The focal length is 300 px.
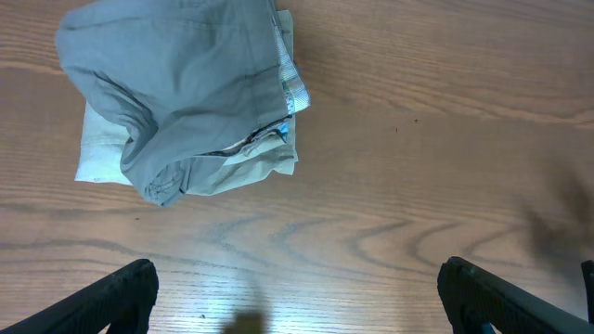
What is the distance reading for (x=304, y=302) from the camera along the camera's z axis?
43.7 cm

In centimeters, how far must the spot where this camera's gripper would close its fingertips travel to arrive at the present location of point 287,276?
36.6

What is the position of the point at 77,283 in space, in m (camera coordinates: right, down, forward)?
(-0.298, 0.156, 0.401)

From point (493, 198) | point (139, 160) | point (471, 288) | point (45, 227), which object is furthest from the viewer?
point (493, 198)

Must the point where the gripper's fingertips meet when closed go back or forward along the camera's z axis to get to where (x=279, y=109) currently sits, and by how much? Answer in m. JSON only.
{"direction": "forward", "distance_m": 0.262}

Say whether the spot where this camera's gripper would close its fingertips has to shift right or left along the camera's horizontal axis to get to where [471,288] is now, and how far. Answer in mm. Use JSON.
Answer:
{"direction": "right", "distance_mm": 47}

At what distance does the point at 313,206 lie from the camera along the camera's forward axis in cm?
45.5

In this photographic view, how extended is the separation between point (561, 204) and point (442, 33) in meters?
0.36

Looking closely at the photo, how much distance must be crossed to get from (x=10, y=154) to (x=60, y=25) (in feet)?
0.63

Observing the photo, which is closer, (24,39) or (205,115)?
(205,115)

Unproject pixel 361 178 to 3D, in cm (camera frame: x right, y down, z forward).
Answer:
(9.7, 1.7, 46.9)

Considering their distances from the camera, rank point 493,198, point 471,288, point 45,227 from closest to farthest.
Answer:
point 471,288 → point 45,227 → point 493,198

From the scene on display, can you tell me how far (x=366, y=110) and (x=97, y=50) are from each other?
1.232 ft

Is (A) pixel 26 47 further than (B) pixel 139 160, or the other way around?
(A) pixel 26 47

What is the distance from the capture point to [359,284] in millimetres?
450

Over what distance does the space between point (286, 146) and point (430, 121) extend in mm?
249

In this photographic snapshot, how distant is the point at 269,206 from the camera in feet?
1.46

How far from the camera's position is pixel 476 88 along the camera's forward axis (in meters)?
0.52

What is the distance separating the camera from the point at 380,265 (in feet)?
1.50

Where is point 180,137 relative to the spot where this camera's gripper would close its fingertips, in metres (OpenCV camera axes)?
(-0.136, -0.068, 0.253)

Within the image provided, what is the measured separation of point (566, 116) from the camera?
0.53m

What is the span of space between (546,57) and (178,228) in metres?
0.69

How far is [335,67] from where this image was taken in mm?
486

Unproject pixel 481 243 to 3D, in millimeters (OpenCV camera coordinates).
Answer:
(294, 123, 483)

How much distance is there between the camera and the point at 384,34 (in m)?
0.50

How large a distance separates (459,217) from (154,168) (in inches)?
17.89

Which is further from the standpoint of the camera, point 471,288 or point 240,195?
point 240,195
